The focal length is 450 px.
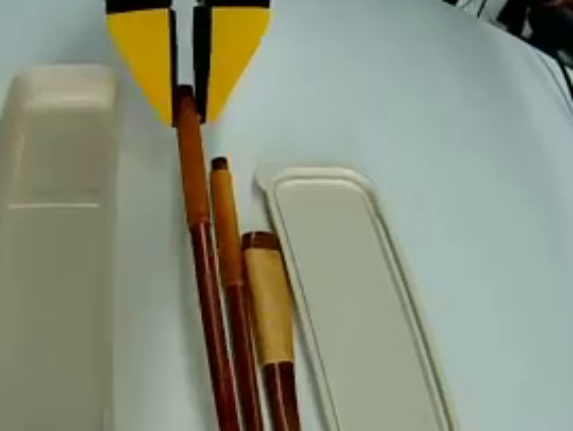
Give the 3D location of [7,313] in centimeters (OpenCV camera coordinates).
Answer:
(-10.0, 3.3, 13.6)

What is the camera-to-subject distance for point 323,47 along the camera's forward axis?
29.1cm

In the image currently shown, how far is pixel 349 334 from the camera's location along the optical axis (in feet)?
0.570

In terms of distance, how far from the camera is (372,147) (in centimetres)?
24.5

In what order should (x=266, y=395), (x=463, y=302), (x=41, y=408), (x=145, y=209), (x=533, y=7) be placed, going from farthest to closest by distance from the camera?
(x=533, y=7)
(x=463, y=302)
(x=145, y=209)
(x=266, y=395)
(x=41, y=408)

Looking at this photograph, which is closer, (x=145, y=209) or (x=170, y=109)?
(x=170, y=109)

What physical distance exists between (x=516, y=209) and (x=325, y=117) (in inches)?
5.28

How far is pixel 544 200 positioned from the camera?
27.8 cm

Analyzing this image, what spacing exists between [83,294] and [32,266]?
0.94 inches

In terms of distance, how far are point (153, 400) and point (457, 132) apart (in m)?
0.248

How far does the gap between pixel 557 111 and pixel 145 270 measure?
0.411m

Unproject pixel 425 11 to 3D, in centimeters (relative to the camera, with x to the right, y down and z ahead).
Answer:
(13.8, -20.4, 39.7)

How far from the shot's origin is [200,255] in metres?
0.152

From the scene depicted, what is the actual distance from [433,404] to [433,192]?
0.389 feet

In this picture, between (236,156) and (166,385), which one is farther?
(236,156)

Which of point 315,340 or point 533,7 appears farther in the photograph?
point 533,7

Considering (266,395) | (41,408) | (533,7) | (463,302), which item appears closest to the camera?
(41,408)

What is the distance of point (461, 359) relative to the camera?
18.4 centimetres

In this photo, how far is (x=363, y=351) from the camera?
171 millimetres

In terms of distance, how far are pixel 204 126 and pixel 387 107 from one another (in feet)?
0.395

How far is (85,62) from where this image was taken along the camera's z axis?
22.1cm

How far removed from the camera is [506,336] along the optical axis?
20.0cm

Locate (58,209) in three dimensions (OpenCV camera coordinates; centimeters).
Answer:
(-9.2, -0.5, 16.6)
